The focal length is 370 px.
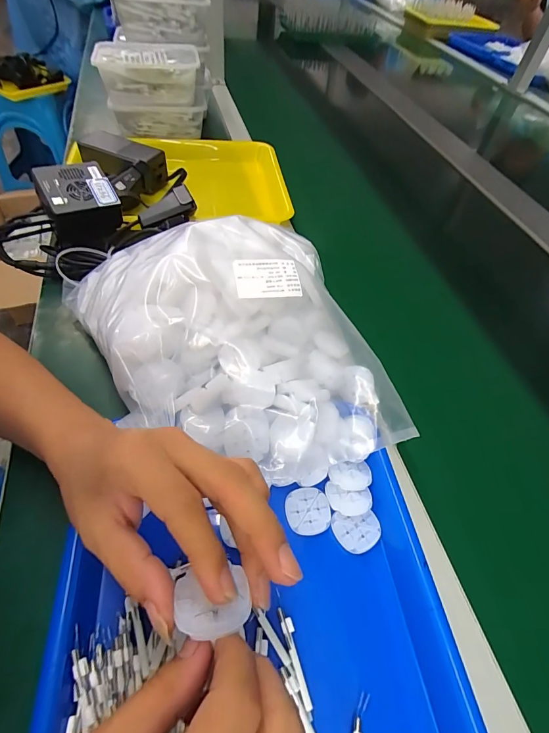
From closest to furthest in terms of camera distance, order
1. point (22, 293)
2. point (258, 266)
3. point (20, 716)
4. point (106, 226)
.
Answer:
point (20, 716) → point (258, 266) → point (106, 226) → point (22, 293)

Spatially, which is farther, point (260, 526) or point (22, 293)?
point (22, 293)

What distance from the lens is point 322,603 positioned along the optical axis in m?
0.27

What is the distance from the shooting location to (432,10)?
155.2 centimetres

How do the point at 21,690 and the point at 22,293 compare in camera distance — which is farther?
the point at 22,293

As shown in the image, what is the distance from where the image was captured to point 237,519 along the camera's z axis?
0.17m

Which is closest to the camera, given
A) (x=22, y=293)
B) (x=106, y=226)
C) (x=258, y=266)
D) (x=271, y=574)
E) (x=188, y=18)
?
(x=271, y=574)

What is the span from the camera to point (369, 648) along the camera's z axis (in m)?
0.25

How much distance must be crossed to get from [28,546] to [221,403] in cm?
18.1

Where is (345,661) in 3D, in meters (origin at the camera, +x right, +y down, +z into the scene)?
(0.046, 0.193, 0.245)

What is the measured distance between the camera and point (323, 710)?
0.23m

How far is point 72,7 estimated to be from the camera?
1.41 m

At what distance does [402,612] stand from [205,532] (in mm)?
191

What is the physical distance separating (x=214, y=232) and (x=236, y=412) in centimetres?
17.5

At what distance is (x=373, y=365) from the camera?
337 millimetres

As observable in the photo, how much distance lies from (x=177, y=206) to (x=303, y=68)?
1.25 m

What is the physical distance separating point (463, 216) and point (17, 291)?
1.55 meters

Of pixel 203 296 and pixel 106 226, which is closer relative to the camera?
pixel 203 296

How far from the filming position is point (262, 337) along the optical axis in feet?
1.10

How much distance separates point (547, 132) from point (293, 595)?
1.96 metres

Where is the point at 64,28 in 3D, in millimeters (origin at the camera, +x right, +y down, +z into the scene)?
(-843, -1357, 1469)

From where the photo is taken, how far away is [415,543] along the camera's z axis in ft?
0.95

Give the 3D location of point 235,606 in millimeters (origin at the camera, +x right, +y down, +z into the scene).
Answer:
(-17, 107, 166)
